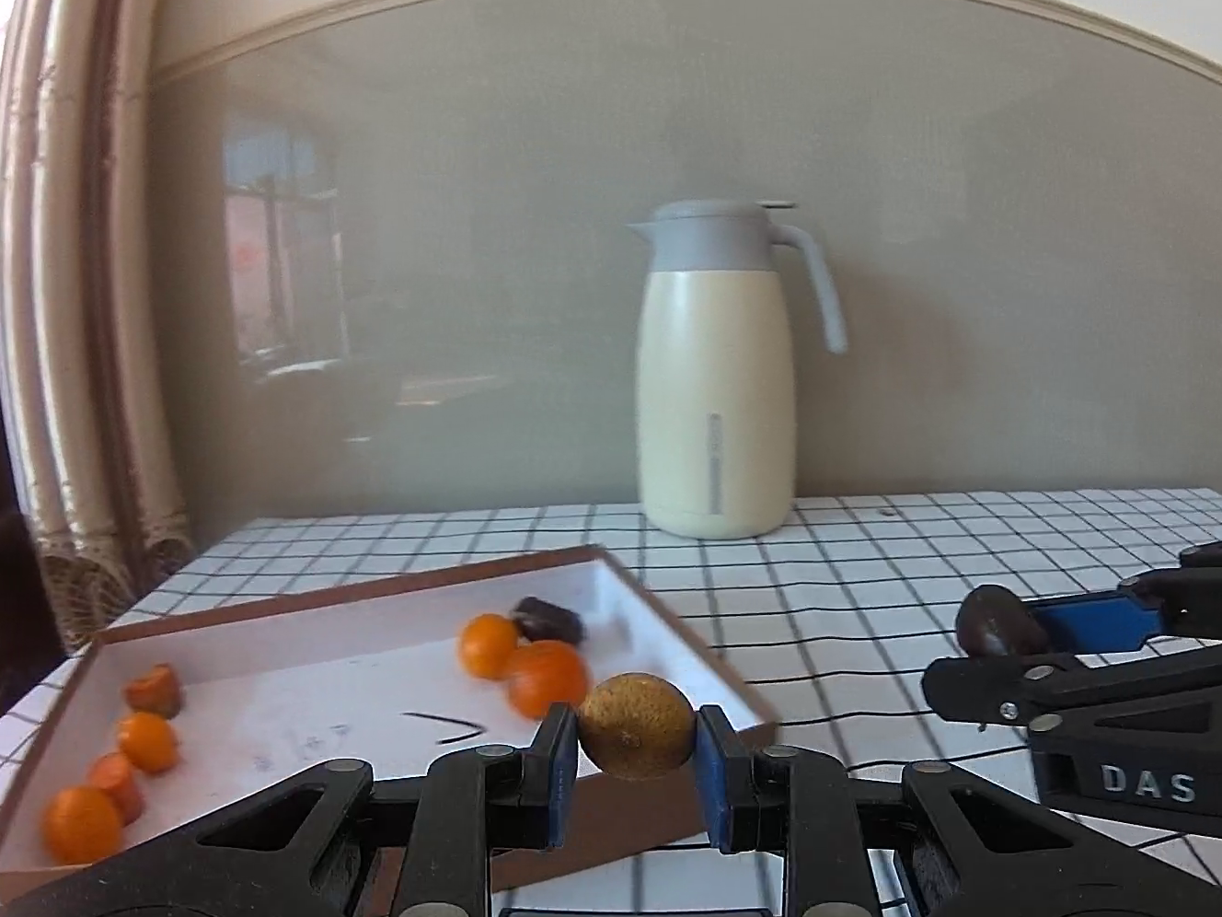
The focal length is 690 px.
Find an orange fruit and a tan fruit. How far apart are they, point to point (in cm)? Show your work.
Orange fruit: pixel (547, 669), depth ≈ 32.9 cm
Tan fruit: pixel (639, 724), depth ≈ 14.1 cm
Offset in the image plane ≈ 4.8 cm
Depth offset = 32.9 - 14.1 = 18.8 cm
Total distance = √(offset in the image plane² + depth offset²) = √(4.8² + 18.8²) = 19.4 cm
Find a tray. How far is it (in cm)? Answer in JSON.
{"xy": [286, 682], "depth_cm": 37.0}
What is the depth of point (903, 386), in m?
0.65
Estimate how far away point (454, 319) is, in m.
0.64
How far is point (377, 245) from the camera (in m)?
0.61
